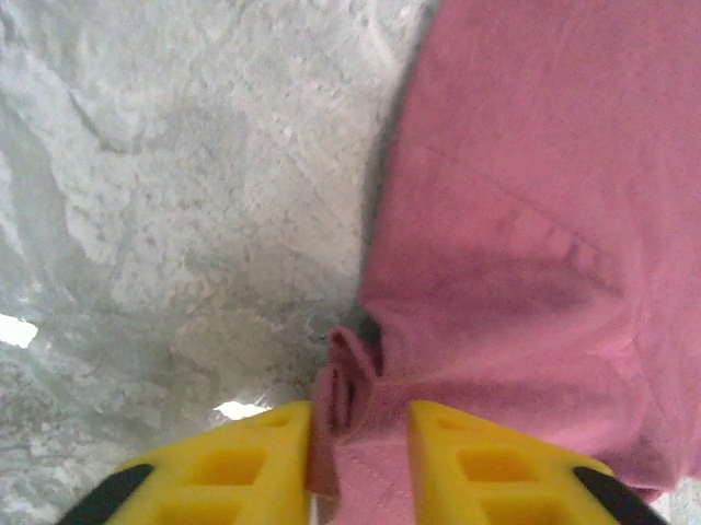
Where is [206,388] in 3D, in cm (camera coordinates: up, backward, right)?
(-2.9, -9.9, -3.5)

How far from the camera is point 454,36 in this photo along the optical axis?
102 mm

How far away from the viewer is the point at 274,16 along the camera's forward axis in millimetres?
87

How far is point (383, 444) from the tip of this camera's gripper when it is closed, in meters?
0.016

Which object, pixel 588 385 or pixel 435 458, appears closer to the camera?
pixel 435 458

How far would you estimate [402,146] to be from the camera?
10.1 centimetres

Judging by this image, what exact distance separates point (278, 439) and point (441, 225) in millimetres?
62

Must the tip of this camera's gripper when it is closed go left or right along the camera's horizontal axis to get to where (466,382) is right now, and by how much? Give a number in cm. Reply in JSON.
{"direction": "right", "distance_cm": 2.7}

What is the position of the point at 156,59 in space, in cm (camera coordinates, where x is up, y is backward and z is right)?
(3.9, -8.1, -3.8)

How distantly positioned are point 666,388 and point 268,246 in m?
0.154

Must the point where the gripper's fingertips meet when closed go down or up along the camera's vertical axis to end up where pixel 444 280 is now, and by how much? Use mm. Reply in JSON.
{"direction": "up", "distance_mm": 31}

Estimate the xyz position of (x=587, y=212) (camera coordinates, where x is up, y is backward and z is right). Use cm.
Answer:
(1.5, -12.4, 6.7)

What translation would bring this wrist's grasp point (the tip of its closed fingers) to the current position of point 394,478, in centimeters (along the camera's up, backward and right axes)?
(-2.1, -1.8, 0.9)

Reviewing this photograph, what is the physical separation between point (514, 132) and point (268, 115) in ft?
0.204

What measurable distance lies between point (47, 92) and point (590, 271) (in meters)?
0.138

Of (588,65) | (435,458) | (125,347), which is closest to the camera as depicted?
(435,458)

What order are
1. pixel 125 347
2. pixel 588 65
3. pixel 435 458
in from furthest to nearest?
pixel 588 65, pixel 125 347, pixel 435 458

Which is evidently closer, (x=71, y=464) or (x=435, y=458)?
(x=435, y=458)

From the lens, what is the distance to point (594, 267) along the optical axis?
0.415ft

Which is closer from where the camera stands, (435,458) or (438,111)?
(435,458)

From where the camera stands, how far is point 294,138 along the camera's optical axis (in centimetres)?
9.4

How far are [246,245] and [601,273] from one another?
0.103 m

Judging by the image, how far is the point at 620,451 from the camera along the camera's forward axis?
14.7 centimetres

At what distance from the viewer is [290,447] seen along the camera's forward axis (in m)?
0.069

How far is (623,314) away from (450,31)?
3.91 inches

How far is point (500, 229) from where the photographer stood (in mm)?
112

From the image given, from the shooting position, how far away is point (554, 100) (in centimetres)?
11.3
